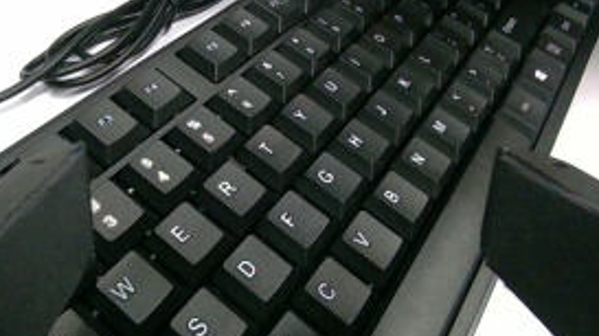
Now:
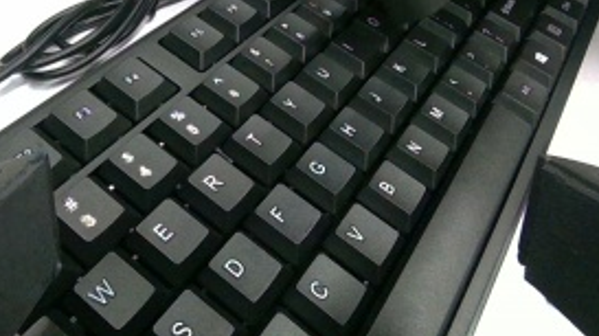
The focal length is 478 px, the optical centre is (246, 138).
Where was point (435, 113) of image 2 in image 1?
[438, 126]
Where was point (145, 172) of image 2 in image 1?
[163, 177]
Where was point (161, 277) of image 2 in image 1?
[178, 276]
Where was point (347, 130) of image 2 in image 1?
[354, 141]
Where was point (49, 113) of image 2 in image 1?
[73, 119]
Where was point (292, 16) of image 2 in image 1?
[302, 32]
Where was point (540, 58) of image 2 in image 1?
[540, 75]
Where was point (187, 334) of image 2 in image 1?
[202, 330]
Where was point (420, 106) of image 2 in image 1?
[423, 120]
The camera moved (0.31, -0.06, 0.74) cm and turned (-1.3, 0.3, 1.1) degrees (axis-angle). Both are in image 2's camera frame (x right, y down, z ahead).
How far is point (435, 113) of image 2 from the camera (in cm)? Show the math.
Match in image 1: (438, 126)
Lens distortion: small
Corrected for the turn = (438, 126) rotated by (1.3, -0.3, -1.1) degrees = (435, 112)
Parallax in y = 112 − 113 = -1 px, too small to triangulate
Estimated depth ≈ 15.7 cm
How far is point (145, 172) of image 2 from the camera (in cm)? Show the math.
Match in image 1: (163, 177)
Lens distortion: small
Corrected for the turn = (163, 177) rotated by (1.3, -0.3, -1.1) degrees = (161, 168)
Parallax in x = 161 − 145 = 16 px
Pixels from centre = 161 − 246 = -85 px
Depth = (focal length × move right − pixels from centre × move ahead) / parallax = (478 × 0.31 − (-85) × 0.74) / 16 = (148.18 − (-62.9)) / 16 = 211.08 / 16 = 13.2 cm
